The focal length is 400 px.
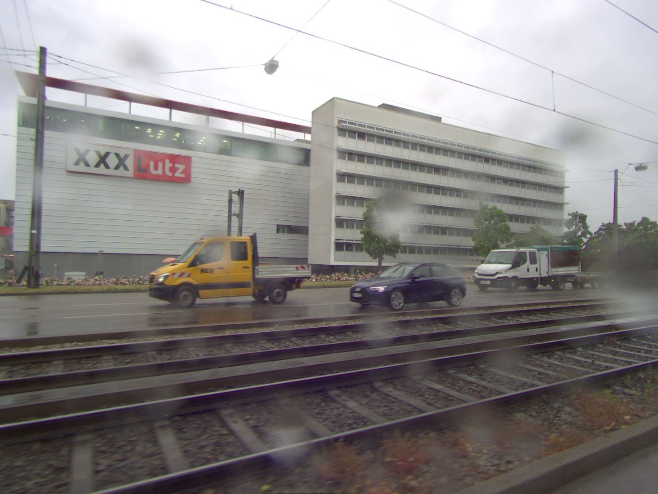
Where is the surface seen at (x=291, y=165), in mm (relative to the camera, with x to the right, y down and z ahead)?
(-7213, -14965, 77214)

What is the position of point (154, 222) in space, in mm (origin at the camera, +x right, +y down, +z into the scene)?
(-28457, -3924, 64893)

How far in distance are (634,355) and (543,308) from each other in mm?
5640

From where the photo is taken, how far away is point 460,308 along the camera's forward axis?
12.6 meters

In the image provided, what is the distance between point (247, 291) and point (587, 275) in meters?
22.5

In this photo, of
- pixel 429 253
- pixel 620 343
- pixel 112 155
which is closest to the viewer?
pixel 620 343

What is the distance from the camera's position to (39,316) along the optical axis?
9.70 m

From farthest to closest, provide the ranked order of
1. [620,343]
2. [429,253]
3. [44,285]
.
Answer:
1. [429,253]
2. [44,285]
3. [620,343]

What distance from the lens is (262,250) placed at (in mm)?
14144

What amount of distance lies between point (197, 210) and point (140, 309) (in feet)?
198

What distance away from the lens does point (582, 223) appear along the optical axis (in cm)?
4430

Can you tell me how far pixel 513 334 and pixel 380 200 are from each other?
26.8 m

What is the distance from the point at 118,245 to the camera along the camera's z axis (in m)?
62.2

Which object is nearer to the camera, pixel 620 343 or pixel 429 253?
pixel 620 343

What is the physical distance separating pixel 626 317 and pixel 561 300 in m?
4.94

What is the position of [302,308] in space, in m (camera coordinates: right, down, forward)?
(-1.01, 2.22, 15.07)

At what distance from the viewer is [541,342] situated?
758 cm

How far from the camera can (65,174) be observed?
193 feet

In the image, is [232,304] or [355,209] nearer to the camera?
[232,304]

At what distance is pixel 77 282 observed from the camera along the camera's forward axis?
67.9ft

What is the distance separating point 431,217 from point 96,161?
181ft

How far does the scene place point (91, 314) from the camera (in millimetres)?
9936

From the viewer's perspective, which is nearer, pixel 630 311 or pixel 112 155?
pixel 630 311
